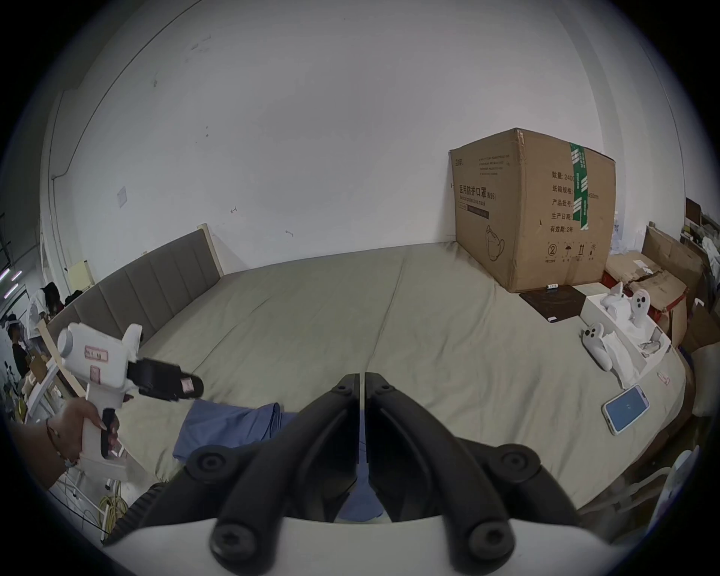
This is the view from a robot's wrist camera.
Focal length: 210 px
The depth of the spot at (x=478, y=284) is 25.0 in.
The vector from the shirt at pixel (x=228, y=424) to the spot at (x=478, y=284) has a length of 30.6 in.
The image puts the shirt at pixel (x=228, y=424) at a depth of 12.0 in.
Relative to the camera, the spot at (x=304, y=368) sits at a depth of 17.3 in.
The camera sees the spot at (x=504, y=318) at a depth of 18.4 in.
